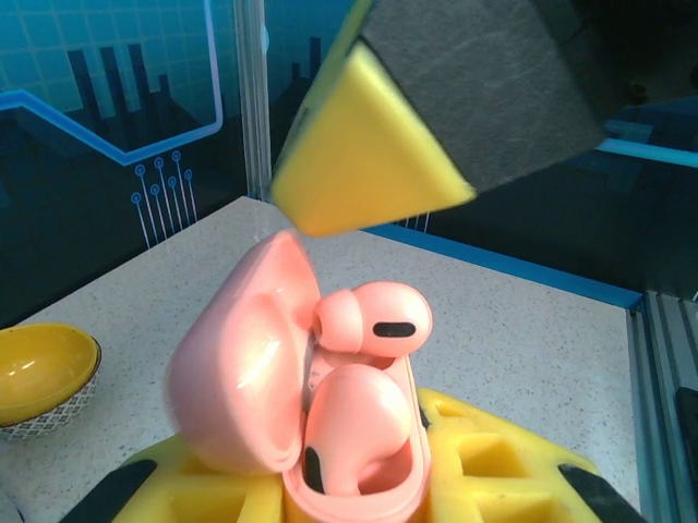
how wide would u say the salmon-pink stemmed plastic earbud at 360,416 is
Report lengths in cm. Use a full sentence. The salmon-pink stemmed plastic earbud at 360,416 is roughly 1.5 cm across.
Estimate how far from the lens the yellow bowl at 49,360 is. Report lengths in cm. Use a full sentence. The estimated depth of the yellow bowl at 49,360 from the camera is 42.9 cm.
